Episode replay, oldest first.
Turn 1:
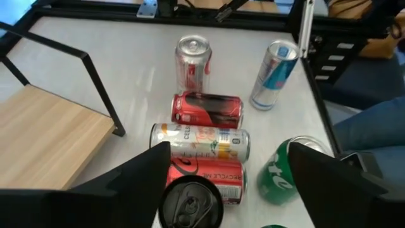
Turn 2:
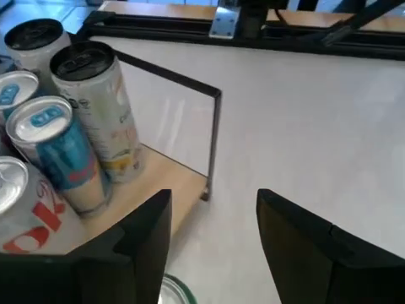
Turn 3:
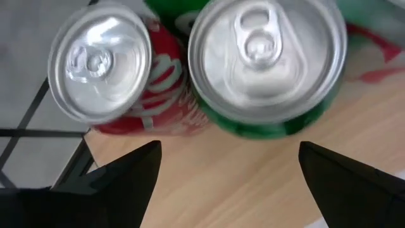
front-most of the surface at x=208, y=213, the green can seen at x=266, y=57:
The green can seen at x=266, y=57
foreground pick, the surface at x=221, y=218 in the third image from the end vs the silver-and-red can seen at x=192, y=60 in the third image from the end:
The surface at x=221, y=218 in the third image from the end
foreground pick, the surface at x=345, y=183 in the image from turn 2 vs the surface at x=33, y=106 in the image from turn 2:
The surface at x=33, y=106 in the image from turn 2
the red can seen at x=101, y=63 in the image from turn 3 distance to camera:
9 cm
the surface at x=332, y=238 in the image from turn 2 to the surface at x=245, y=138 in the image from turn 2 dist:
37 cm
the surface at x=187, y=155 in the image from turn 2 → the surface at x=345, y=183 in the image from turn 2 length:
22 cm
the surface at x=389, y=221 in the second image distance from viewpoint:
35 cm
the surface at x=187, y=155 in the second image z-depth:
41 cm
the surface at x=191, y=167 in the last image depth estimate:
19 cm
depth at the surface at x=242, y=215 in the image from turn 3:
18 cm
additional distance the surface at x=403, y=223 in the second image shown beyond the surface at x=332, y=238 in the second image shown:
28 cm
